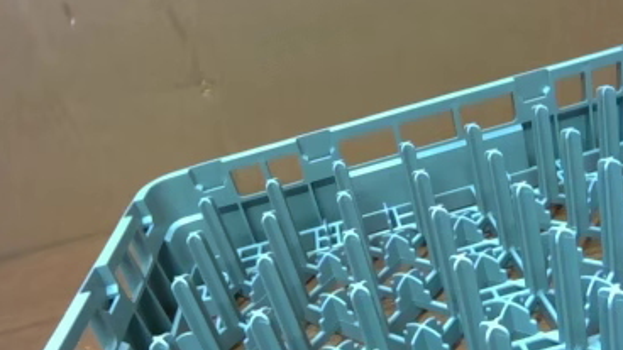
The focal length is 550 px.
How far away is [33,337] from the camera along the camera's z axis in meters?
0.511

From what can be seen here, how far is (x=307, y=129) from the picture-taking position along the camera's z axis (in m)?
0.613

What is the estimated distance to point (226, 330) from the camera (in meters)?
0.390

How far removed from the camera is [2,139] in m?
0.634

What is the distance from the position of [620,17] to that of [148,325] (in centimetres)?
53.4

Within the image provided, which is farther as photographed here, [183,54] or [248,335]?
[183,54]

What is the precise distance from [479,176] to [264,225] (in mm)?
178

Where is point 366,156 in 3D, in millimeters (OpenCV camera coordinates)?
(50, -17, 494)

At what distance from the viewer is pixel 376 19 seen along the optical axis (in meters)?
0.560

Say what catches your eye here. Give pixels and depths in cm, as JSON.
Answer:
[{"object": "grey rack", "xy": [500, 303], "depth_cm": 33.3}]

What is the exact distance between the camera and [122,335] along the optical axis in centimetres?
35.0

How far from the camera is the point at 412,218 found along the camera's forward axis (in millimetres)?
452

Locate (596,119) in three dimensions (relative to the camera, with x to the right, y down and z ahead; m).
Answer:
(0.242, -0.047, 0.447)

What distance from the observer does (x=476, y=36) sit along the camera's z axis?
56.2 cm

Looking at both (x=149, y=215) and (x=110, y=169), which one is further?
(x=110, y=169)

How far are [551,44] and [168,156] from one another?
43.5cm

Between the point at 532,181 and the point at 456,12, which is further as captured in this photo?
the point at 456,12

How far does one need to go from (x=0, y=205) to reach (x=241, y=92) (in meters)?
0.321
